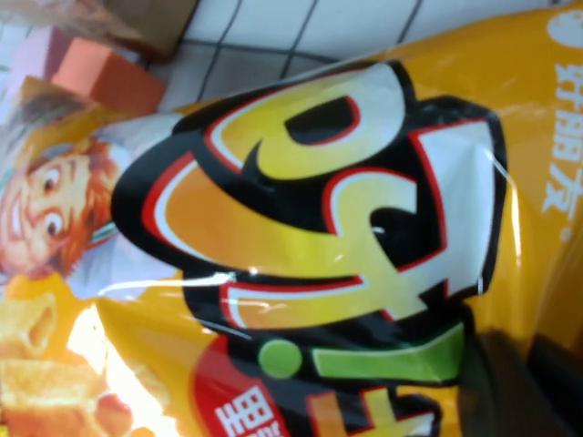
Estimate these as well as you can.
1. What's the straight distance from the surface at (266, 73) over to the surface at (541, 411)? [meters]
roughly 0.183 meters
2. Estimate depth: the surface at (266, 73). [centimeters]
roughly 23.5 centimeters
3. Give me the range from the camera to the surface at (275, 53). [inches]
roughly 9.3 inches
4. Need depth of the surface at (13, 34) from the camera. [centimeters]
roughly 37.9 centimeters
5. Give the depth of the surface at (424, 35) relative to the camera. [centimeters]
roughly 19.8 centimeters
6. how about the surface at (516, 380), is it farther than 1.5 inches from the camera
yes
